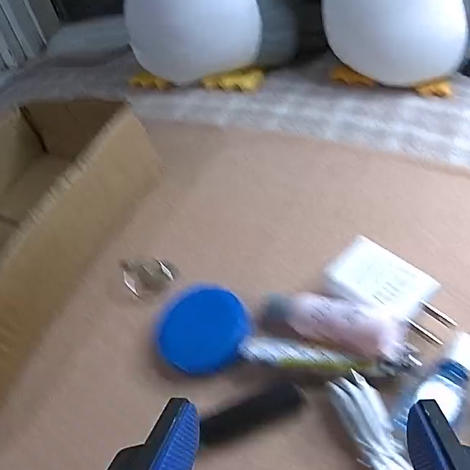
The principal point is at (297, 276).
[request] What is the camera-relative position of the pink bottle, in inches, with the axes x forward, y right, z down?
[reply] (7.5, 1.2, 0.6)
[request] Tell me the coordinates of the blue lid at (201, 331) in the camera's frame of reference, where the axes are x forward, y right, z down, in inches.
[reply] (8.8, -2.0, 0.8)
